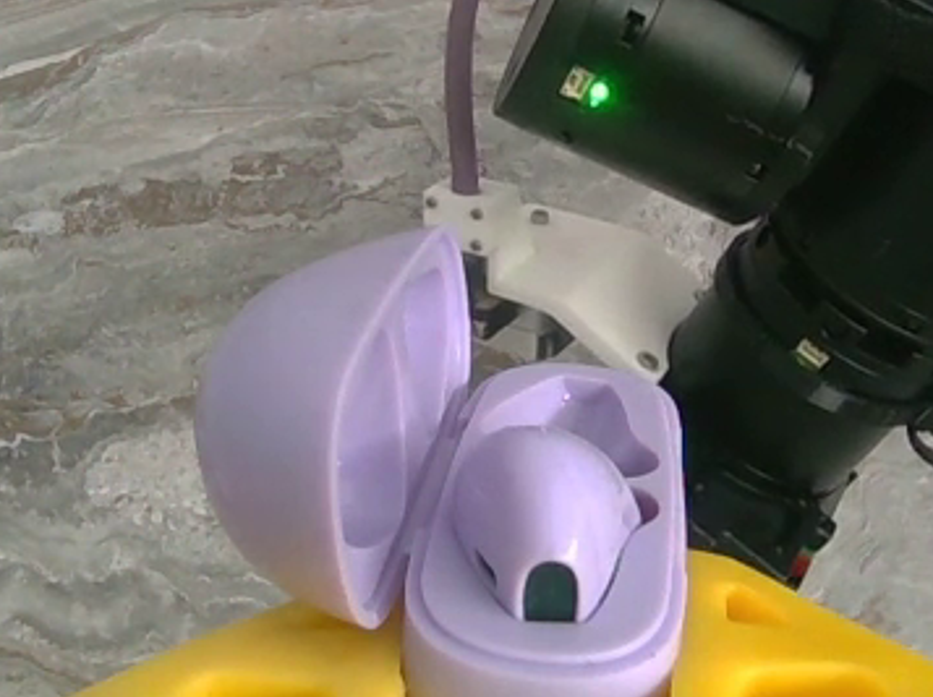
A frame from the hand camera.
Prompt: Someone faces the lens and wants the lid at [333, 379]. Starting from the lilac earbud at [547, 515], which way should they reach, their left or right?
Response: right

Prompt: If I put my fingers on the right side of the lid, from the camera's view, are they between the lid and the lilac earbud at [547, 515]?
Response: yes

